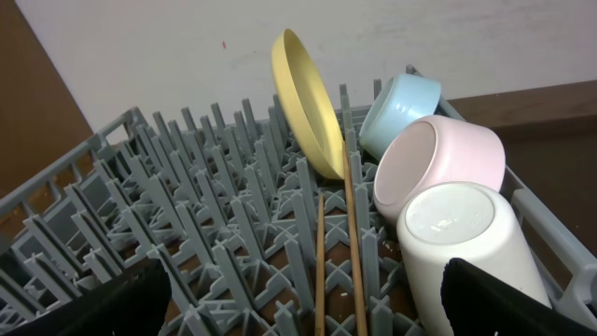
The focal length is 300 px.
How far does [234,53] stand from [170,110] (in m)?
0.188

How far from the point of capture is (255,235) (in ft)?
0.932

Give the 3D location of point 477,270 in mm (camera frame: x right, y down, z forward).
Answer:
(48, 28, 82)

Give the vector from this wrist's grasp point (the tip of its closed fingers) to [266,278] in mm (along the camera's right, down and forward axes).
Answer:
(-32, 70, 190)

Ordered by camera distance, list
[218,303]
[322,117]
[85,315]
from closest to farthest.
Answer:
[85,315] → [218,303] → [322,117]

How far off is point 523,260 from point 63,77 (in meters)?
0.777

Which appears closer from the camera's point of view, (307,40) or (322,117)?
(322,117)

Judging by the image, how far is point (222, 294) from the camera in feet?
0.915

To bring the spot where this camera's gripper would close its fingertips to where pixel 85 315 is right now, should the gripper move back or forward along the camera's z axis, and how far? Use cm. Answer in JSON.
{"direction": "back", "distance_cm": 3.4}

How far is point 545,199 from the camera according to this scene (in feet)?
1.057

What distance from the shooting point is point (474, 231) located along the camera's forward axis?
0.138 meters

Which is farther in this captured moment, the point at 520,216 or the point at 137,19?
the point at 137,19

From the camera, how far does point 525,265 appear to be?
0.464ft

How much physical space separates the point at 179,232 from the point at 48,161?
0.400 meters

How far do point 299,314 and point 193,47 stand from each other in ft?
1.654

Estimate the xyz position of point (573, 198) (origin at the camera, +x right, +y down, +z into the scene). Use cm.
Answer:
(28.8, 3.1, 31.7)

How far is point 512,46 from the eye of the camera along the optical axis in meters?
0.524

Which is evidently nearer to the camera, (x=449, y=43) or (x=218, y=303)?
(x=218, y=303)

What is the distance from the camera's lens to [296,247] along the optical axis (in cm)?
22.3

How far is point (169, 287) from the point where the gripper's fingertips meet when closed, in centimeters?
4.2

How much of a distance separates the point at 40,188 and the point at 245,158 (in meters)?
0.257

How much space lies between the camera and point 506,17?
0.501 metres

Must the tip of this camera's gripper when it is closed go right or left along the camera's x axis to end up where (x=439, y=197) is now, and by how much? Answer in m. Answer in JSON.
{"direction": "right", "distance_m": 0.077}

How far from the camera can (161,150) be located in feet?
1.636

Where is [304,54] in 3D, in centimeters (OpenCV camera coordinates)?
(0.5, -14.5, 38.4)

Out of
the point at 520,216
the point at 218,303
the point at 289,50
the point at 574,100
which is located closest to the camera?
the point at 520,216

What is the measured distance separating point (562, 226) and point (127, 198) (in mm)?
450
